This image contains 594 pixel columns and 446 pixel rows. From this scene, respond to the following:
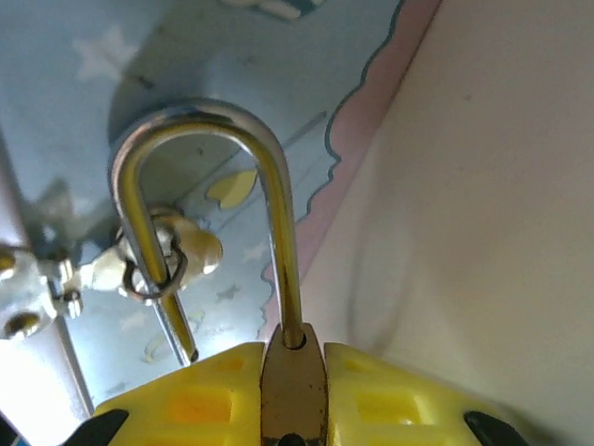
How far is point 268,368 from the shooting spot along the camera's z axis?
82 millimetres

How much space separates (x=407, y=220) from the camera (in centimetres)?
8.0

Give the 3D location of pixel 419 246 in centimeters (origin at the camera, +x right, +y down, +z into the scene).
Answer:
(2.3, 0.4, 7.8)

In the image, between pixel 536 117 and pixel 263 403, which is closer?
pixel 536 117

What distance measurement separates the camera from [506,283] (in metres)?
0.064

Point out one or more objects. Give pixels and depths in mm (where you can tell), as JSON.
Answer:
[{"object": "padlock", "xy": [293, 408], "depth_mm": 77}, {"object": "small ring", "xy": [156, 279]}, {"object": "blue cartoon box", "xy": [112, 21]}]

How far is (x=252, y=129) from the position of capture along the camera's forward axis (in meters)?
0.063

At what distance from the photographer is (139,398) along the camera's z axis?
6.8 cm

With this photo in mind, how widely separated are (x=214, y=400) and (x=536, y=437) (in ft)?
0.172

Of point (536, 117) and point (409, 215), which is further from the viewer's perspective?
point (409, 215)

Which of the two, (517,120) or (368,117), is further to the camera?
(368,117)

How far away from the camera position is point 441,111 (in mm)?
67

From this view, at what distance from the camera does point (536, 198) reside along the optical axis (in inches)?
2.25

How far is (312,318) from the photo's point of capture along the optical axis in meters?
0.121

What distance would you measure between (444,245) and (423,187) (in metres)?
0.011

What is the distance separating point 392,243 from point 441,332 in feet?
0.062

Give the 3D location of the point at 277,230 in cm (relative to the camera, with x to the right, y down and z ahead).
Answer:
(-0.4, 0.1, 7.4)

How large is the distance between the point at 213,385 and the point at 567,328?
0.056m
